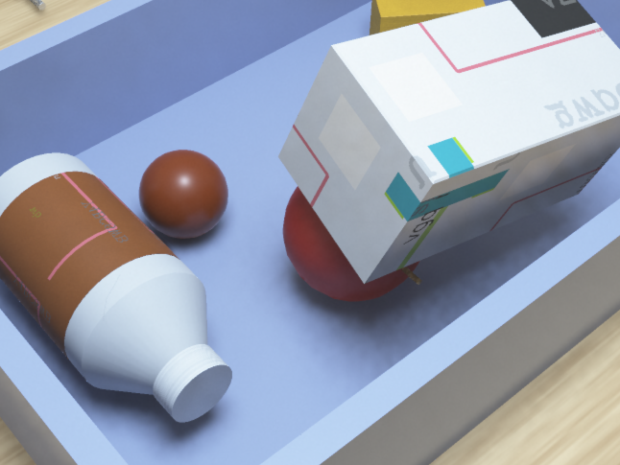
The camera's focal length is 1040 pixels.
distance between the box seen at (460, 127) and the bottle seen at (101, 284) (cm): 15.4
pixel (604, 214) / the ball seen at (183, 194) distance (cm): 18.7
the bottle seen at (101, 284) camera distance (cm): 41.3
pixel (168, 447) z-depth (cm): 43.3
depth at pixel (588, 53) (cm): 42.8
